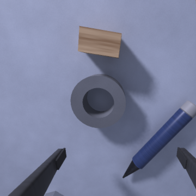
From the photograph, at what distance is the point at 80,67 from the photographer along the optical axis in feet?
0.483

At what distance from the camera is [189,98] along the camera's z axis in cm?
13.4

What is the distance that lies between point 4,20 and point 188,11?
0.181 m

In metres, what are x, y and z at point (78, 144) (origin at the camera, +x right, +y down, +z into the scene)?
(-0.023, 0.059, 0.174)

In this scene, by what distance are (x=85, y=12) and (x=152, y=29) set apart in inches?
2.68

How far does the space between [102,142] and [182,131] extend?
103 millimetres

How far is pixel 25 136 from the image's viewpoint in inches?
7.19

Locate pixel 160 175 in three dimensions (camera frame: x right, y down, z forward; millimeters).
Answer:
(88, 108, 168)

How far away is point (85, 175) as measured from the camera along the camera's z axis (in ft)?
0.610

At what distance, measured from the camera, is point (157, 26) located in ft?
0.401

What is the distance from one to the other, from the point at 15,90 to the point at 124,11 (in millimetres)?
145

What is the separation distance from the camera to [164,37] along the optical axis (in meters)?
0.123

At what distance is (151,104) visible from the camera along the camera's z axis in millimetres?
144

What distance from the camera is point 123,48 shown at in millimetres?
134
